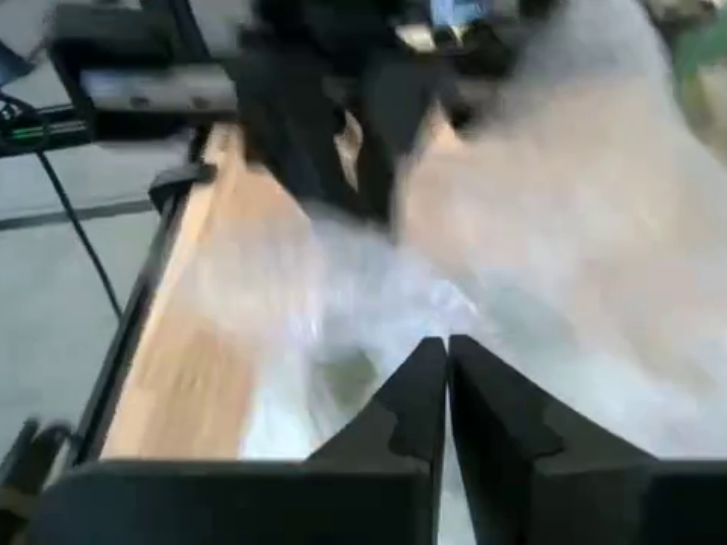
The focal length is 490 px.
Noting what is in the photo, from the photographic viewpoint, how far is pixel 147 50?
172 millimetres

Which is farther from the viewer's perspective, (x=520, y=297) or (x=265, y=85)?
(x=520, y=297)

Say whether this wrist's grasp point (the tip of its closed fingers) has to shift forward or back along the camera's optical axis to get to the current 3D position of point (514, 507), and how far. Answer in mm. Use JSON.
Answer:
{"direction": "back", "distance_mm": 46}

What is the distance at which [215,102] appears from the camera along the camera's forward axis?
189 millimetres

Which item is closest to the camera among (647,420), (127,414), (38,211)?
(647,420)

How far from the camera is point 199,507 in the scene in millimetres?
35

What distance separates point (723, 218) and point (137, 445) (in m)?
0.392

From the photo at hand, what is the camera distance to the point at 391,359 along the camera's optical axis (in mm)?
280

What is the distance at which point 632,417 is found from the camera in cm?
23.2

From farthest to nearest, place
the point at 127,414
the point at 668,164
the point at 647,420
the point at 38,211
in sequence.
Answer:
the point at 38,211 → the point at 668,164 → the point at 127,414 → the point at 647,420

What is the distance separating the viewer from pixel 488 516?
2.88 inches

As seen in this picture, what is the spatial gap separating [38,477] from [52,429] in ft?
0.086

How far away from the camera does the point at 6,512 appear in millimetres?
210

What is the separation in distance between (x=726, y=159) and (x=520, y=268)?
20.3 centimetres

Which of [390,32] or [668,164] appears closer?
[390,32]

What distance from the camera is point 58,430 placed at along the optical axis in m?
0.260

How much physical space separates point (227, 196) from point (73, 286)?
1.204 meters

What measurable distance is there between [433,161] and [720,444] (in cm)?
28.5

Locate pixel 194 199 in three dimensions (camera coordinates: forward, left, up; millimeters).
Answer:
(429, 142, 63)

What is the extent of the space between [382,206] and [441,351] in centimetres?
8.1

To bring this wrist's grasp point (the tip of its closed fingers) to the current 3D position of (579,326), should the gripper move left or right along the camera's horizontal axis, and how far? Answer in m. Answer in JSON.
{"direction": "right", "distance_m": 0.106}

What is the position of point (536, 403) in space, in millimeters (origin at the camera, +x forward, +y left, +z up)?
(69, -25, -19)

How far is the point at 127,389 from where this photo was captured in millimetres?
299

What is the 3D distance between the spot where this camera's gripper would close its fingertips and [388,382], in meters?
0.034

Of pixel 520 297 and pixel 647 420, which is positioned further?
pixel 520 297

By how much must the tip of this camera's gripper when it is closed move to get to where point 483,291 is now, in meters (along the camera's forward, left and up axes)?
(0.197, -0.057, 0.007)

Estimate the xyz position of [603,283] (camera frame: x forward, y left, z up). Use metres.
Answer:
(0.293, -0.150, -0.007)
